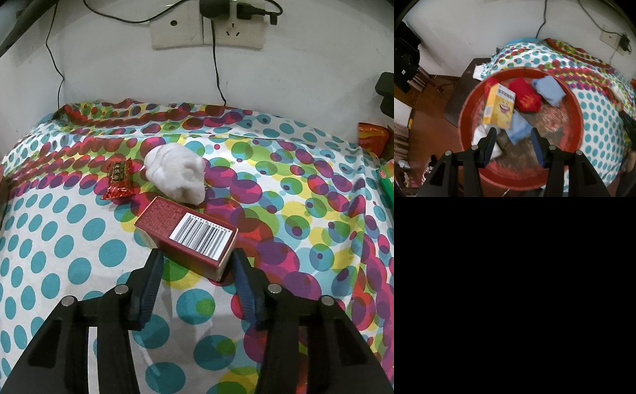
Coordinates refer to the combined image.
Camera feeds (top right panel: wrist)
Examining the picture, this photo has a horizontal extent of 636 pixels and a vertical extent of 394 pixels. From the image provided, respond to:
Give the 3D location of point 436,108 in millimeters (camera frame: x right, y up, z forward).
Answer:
(-1273, -66, 1143)

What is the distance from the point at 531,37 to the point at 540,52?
0.435 feet

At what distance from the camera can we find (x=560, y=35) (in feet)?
0.908

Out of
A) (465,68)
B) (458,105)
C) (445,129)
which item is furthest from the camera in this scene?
(445,129)

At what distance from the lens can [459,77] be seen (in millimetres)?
1078

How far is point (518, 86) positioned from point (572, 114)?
0.530 feet

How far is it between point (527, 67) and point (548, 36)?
231 millimetres

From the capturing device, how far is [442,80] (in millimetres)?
1255

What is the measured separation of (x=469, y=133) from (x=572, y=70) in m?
0.404

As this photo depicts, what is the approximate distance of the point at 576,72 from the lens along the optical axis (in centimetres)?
26.6

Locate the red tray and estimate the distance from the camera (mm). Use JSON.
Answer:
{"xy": [578, 106], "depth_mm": 189}

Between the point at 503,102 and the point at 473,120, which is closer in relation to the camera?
the point at 503,102

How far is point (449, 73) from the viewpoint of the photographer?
1067 mm

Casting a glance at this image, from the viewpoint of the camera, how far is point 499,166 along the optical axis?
0.663 feet

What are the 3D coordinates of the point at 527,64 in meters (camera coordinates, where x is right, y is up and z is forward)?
(0.050, 0.142, 0.306)

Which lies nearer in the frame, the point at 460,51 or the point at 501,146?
the point at 501,146

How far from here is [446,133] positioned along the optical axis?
961mm

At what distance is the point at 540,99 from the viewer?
225 mm
